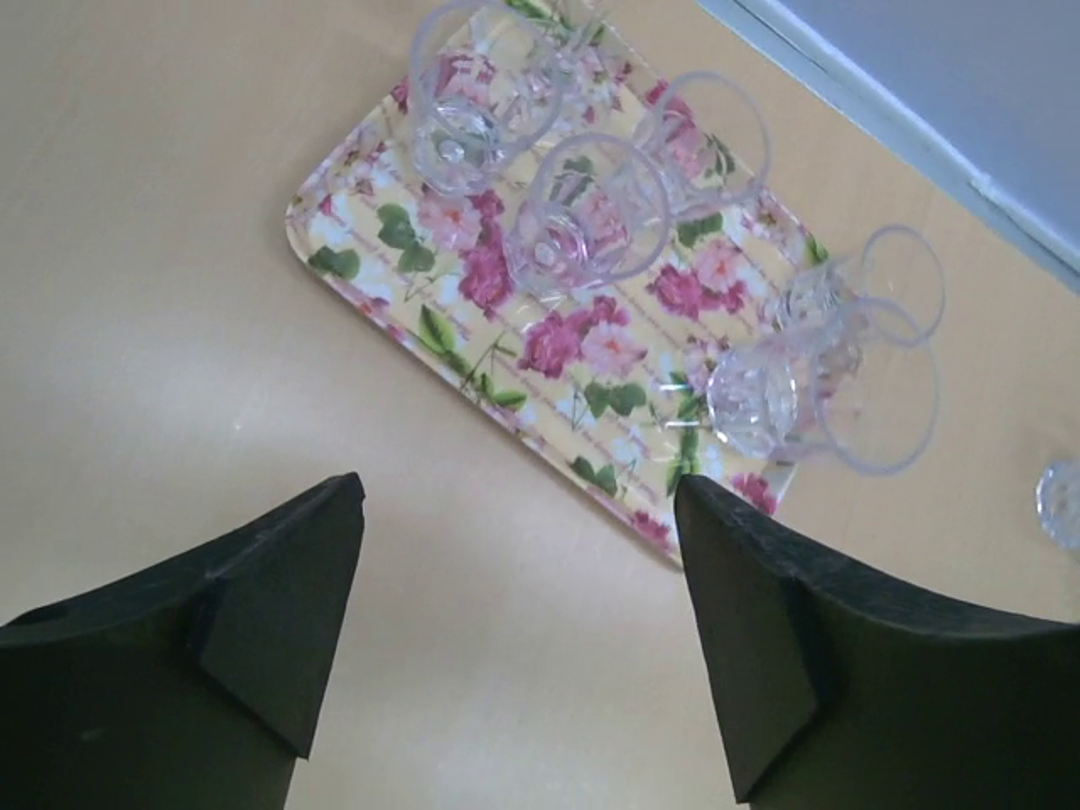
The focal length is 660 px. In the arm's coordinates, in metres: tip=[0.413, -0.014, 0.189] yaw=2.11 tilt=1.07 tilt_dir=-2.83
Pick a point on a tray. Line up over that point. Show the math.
Tray: at (343, 257)
Going straight down, the gripper lands at: (392, 497)
Offset right in the image ≈ -0.027 m
Offset up in the image ≈ 0.111 m
Image right, in the arm's axes = (cos(yaw), sin(yaw)) = (cos(2.11), sin(2.11)) = (-0.513, 0.858)
Image up, in the arm's axes = (-sin(yaw), cos(yaw)) = (-0.858, -0.513)
Move = offset right · image right + offset up · image up = -0.027 · (-0.513, 0.858) + 0.111 · (-0.858, -0.513) = (-0.081, -0.080) m
New position = tip + move = (0.413, -0.014) + (-0.081, -0.080) = (0.332, -0.094) m
Length of the move = √((-0.081)² + (-0.080)²) = 0.114 m
Lined up already (within 0.02 m)? 0.114 ≥ 0.02, so no
